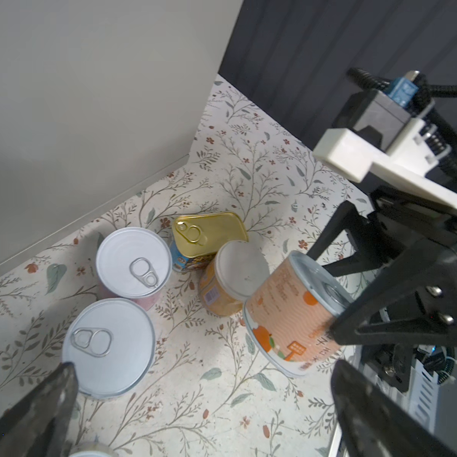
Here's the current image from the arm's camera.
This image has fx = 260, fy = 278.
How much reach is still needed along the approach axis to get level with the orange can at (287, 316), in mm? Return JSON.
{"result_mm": 79}

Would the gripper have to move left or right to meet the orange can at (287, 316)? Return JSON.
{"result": "right"}

